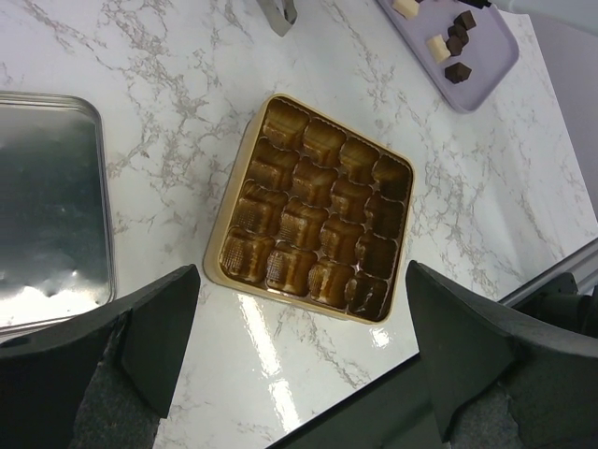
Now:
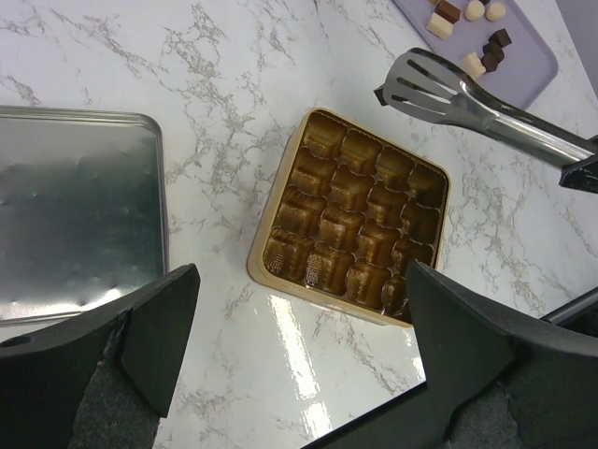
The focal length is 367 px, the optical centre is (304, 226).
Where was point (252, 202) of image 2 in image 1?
[208, 196]
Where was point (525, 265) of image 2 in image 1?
[482, 252]
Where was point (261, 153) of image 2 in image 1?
[216, 142]
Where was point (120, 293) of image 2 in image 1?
[58, 302]
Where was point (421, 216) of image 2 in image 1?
[385, 208]
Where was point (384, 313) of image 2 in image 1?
[348, 312]
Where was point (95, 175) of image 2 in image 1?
[22, 168]
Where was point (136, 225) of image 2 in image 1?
[75, 226]
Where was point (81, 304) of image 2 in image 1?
[12, 317]
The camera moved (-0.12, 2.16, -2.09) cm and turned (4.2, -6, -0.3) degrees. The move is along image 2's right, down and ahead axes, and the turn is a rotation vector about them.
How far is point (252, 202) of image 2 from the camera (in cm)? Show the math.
Same point in image 1: (208, 196)
Lens distortion: small
Without the rotation = (208, 196) rotated by (-4.2, 6, 0.3) degrees = (248, 223)
Shift in y = 223 − 202 = 21 px
Pixels from centre = 223 − 226 = -3 px
Depth = (focal length × move down − pixels from centre × move ahead) / shift = (367 × 2.16 − (-3) × (-2.09)) / 21 = (792.72 − 6.27) / 21 = 786.45 / 21 = 37.5 cm
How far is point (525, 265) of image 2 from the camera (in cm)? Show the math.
Same point in image 1: (482, 252)
Lens distortion: small
Without the rotation = (482, 252) rotated by (-4.2, 6, 0.3) degrees = (534, 283)
Shift in y = 283 − 265 = 18 px
Pixels from centre = 283 − 226 = 57 px
Depth = (focal length × move down − pixels from centre × move ahead) / shift = (367 × 2.16 − 57 × (-2.09)) / 18 = (792.72 − (-119.13)) / 18 = 911.85 / 18 = 50.7 cm
